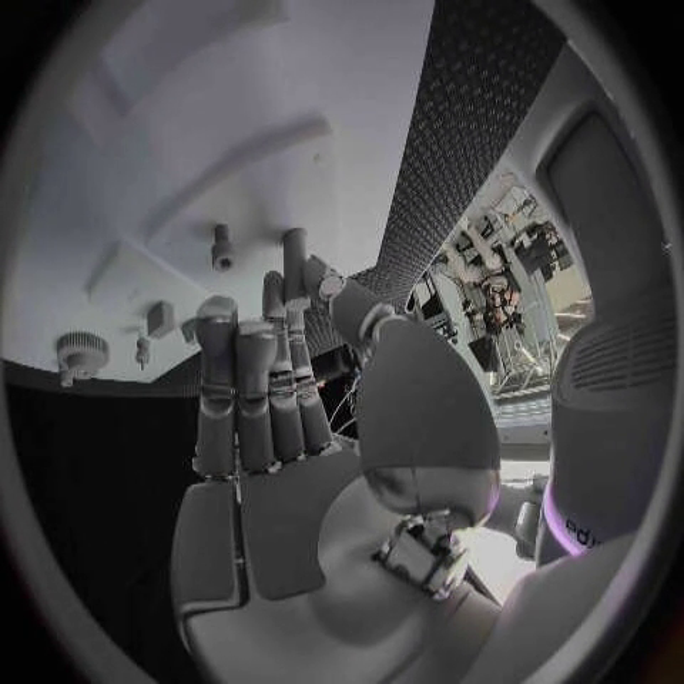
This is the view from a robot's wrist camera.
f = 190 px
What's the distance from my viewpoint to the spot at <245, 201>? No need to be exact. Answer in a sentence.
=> Measured from the camera, the spot at <245, 201> is 9cm away.
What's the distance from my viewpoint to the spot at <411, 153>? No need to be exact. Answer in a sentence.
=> Measured from the camera, the spot at <411, 153> is 10cm away.
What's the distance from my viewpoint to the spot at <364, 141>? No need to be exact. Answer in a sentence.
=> Measured from the camera, the spot at <364, 141> is 8cm away.
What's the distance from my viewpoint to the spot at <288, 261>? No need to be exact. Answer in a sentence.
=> Measured from the camera, the spot at <288, 261> is 11cm away.
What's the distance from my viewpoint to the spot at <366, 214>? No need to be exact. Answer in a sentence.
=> Measured from the camera, the spot at <366, 214> is 14cm away.
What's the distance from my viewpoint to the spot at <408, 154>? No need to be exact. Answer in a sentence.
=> Measured from the camera, the spot at <408, 154> is 11cm away.
